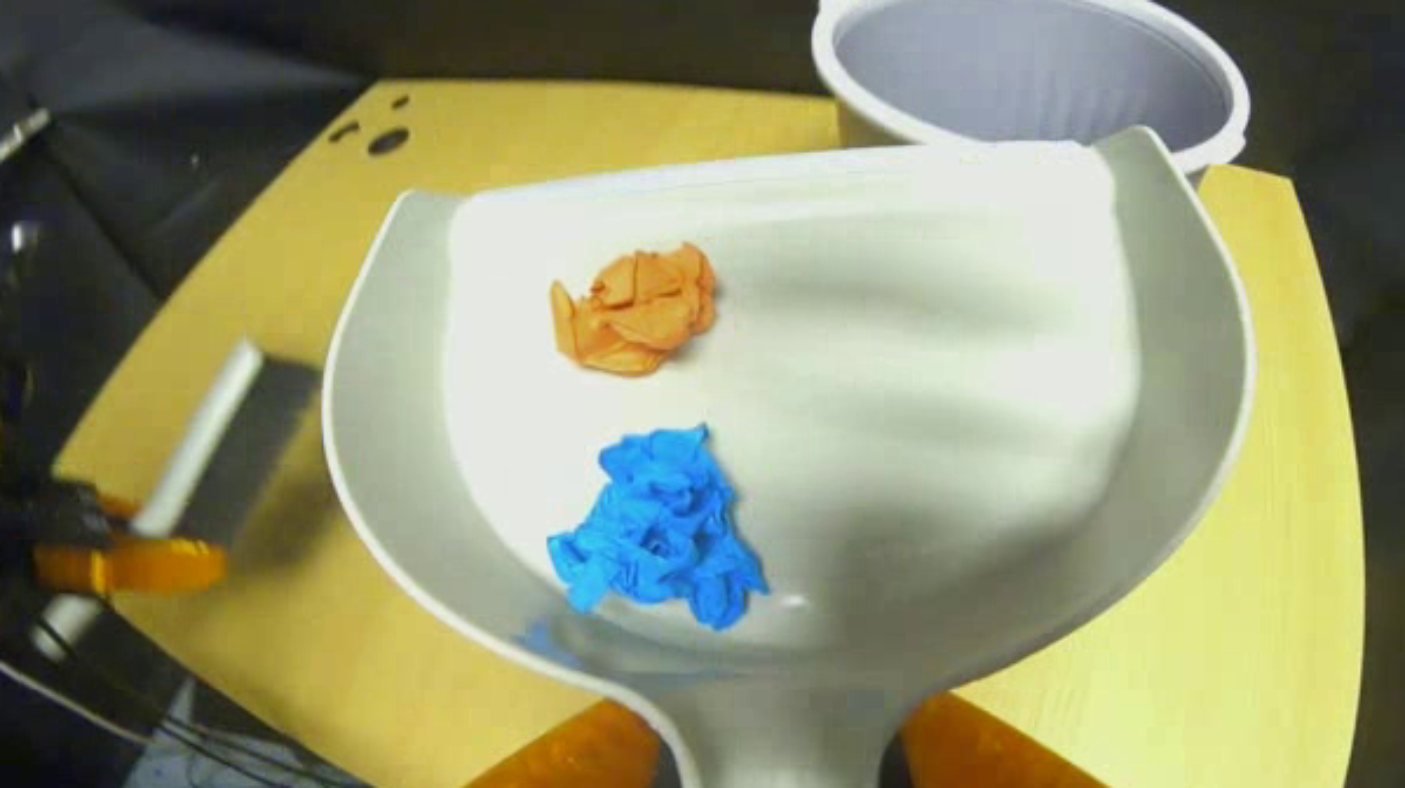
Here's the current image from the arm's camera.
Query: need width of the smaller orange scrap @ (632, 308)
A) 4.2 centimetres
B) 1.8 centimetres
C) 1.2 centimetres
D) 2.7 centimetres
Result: A
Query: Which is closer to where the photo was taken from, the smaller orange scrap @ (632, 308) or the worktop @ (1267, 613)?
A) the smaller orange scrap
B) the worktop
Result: A
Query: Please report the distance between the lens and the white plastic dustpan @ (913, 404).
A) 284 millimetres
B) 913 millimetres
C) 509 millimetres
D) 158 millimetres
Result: D
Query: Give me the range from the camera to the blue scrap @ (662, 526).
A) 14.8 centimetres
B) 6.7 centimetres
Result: A
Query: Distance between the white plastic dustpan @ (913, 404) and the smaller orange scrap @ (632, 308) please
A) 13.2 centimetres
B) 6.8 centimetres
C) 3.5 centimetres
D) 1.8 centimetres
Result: B
